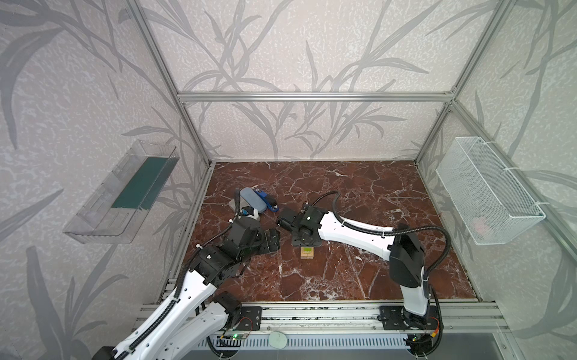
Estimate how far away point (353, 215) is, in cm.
102.8
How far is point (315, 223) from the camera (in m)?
0.566
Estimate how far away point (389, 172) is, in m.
1.201
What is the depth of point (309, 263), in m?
0.877
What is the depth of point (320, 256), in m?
0.895
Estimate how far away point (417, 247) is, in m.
0.511
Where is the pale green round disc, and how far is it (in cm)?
(277, 340), 69.3 cm
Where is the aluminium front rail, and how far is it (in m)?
(460, 317), 0.767 m
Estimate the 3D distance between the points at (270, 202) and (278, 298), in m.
0.395
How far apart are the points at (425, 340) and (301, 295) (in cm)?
42.8
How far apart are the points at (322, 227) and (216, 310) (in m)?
0.388
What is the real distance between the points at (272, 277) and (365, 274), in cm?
35.9
